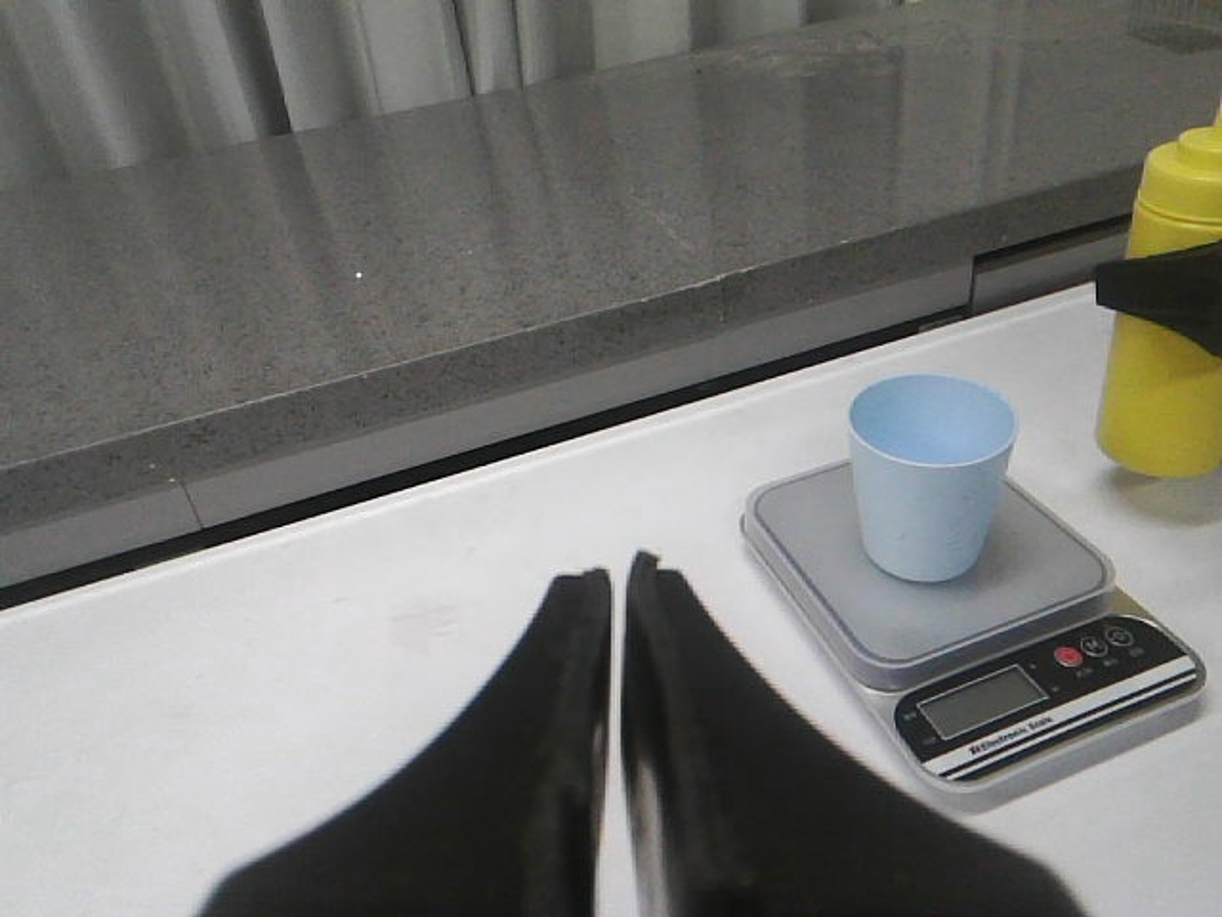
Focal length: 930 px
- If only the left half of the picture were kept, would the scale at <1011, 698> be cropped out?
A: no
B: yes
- B: yes
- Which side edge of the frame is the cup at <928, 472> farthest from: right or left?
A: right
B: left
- B: left
